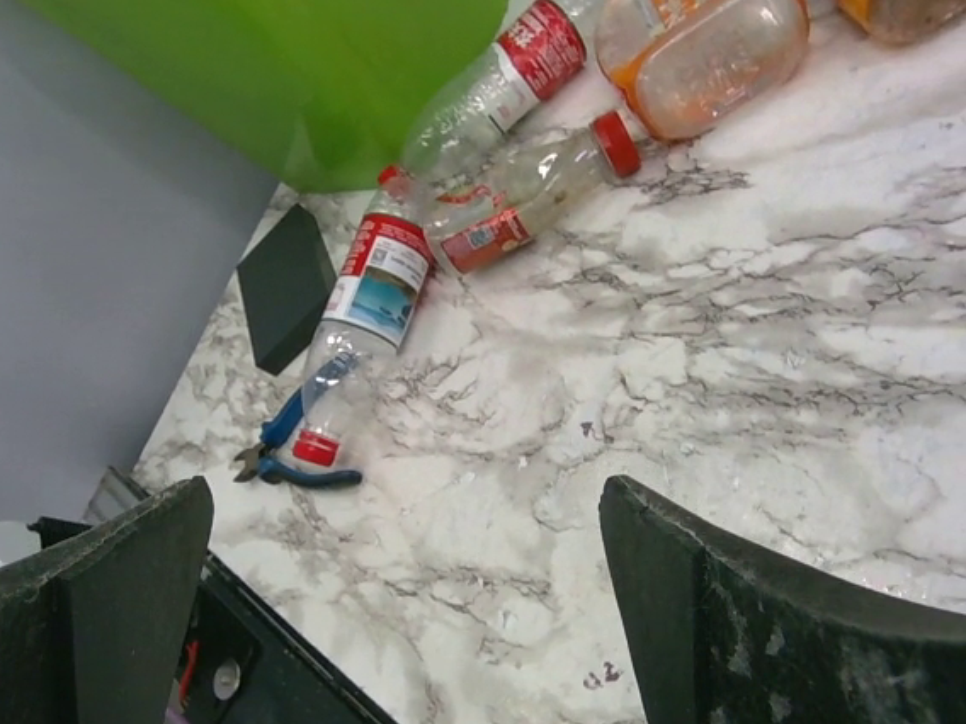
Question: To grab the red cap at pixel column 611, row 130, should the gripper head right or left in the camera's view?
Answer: Right

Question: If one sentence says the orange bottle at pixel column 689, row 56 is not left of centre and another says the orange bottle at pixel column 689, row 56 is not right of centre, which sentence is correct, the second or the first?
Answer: The first

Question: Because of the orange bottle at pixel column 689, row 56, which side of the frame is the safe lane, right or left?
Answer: Left

